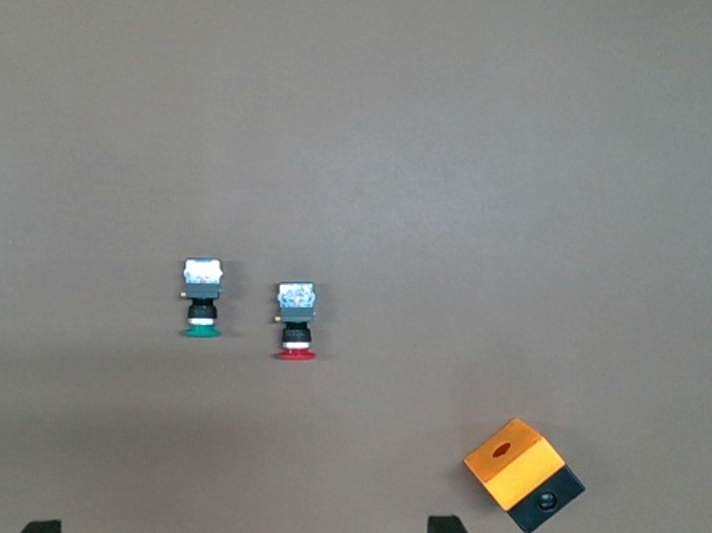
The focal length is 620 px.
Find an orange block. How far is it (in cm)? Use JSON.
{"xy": [516, 460], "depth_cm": 57.0}
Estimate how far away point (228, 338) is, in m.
0.642
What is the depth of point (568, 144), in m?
0.616
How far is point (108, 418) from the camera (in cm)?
65.3
